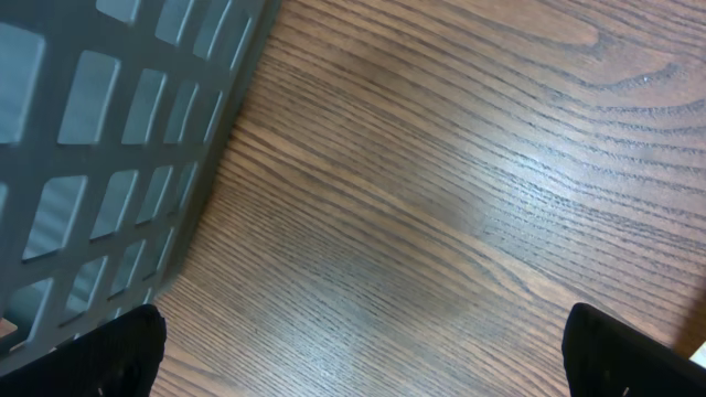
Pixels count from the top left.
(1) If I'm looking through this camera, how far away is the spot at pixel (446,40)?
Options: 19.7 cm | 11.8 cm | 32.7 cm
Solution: 19.7 cm
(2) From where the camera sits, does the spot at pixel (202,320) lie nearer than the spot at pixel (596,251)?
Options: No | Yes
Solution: No
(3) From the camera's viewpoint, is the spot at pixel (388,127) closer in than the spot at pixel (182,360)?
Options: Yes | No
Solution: Yes
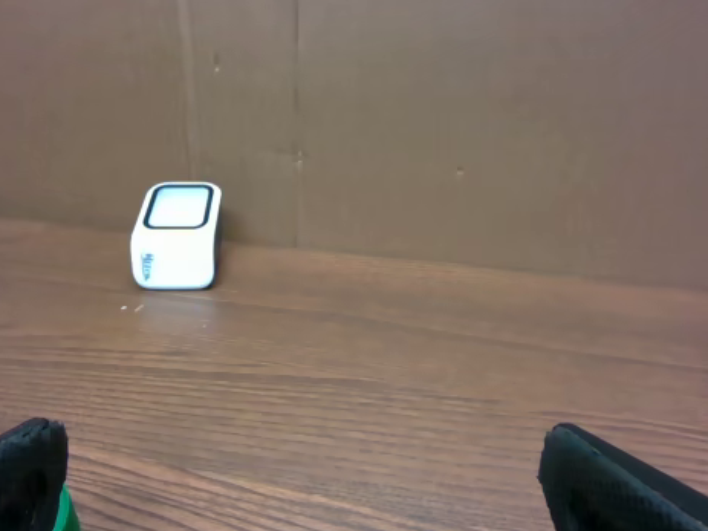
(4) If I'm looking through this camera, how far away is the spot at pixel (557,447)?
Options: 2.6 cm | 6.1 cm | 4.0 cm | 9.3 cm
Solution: 9.3 cm
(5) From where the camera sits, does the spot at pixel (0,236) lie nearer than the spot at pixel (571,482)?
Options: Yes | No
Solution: No
